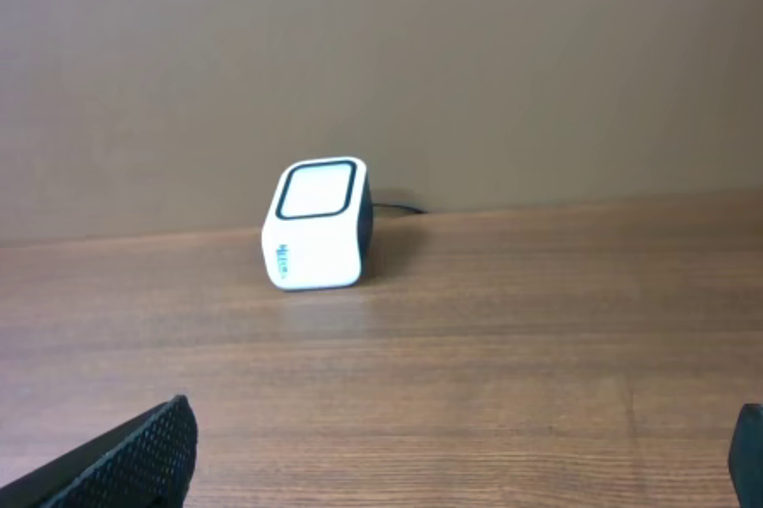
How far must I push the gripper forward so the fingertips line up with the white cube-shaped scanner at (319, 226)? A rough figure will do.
379mm
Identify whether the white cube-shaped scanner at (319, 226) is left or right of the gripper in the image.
left
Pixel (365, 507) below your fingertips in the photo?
yes
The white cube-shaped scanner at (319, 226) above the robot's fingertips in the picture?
yes
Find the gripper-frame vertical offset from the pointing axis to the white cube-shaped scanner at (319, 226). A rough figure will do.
down 136mm
